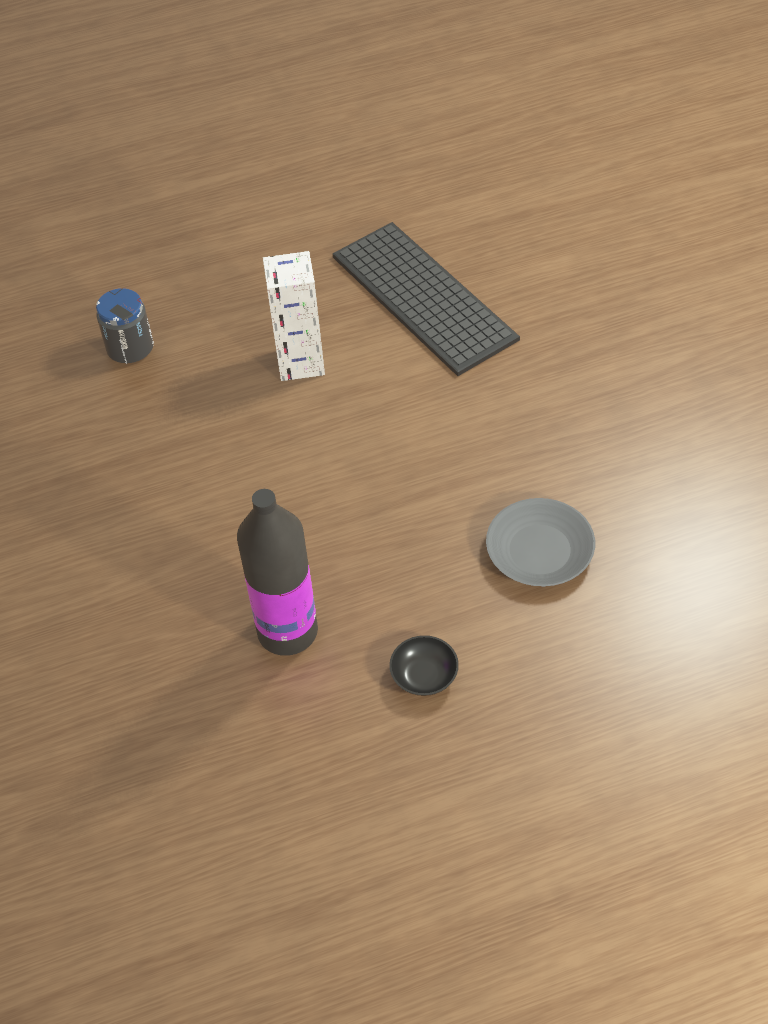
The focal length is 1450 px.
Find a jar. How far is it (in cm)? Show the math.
Location: (124, 325)
Edge pixels: (115, 289), (133, 361)
Size in the image = sqrt((133 - 115)^2 + (361 - 289)^2) = 74 px
Physical size: about 12.0 cm
Distance from the camera = focal length * physical size / size in the image = 1450 * 12.0 / 74 = 235.1 cm
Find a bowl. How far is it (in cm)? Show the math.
Location: (424, 665)
Edge pixels: (392, 655), (455, 675)
Size in the image = sqrt((455 - 392)^2 + (675 - 655)^2) = 66 px
Physical size: about 9.2 cm
Distance from the camera = focal length * physical size / size in the image = 1450 * 9.2 / 66 = 202.1 cm
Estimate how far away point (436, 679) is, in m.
2.021
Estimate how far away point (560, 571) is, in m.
2.118
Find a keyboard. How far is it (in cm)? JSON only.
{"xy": [426, 298], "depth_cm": 245.3}
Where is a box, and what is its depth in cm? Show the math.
Location: (294, 315)
Edge pixels: (272, 319), (317, 312)
Size in the image = sqrt((317 - 272)^2 + (319 - 312)^2) = 46 px
Physical size: about 7.0 cm
Distance from the camera = focal length * physical size / size in the image = 1450 * 7.0 / 46 = 220.7 cm
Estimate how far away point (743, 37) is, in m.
2.875
